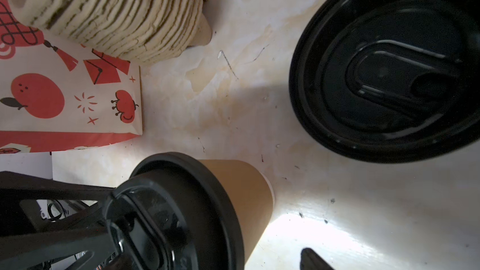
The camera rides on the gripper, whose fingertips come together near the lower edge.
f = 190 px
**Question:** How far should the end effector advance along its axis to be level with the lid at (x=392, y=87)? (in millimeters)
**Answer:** Still 44 mm.

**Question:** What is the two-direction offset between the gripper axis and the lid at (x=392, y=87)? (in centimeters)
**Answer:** It's 9.4 cm right and 7.1 cm up in the gripper's frame.

